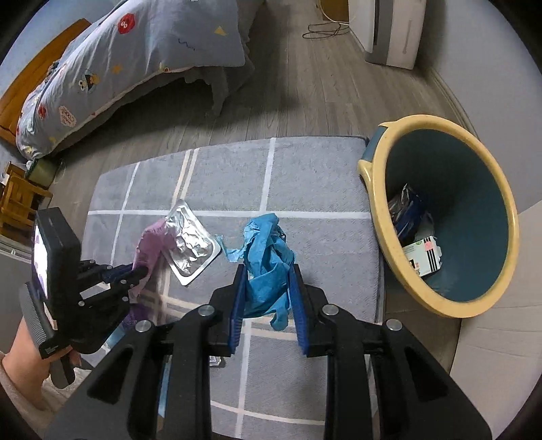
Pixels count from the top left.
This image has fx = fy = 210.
depth reading for the surface at column 191, row 89 = 74 cm
measured distance the surface at column 161, row 73 to the surface at column 191, row 89 = 25 cm
which farther the surface at column 178, row 255 or the surface at column 161, row 73 = the surface at column 161, row 73
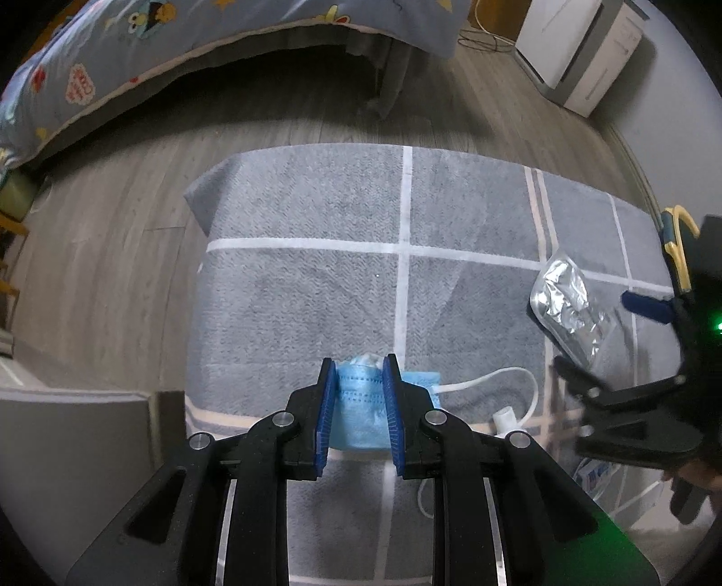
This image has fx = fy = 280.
depth reading for the surface at column 473, row 475 = 5 cm
measured distance the surface at column 132, row 286 to the surface at column 565, row 139 = 114 cm
which farther the surface at column 404, row 338 or the surface at column 565, row 139 = the surface at column 565, row 139
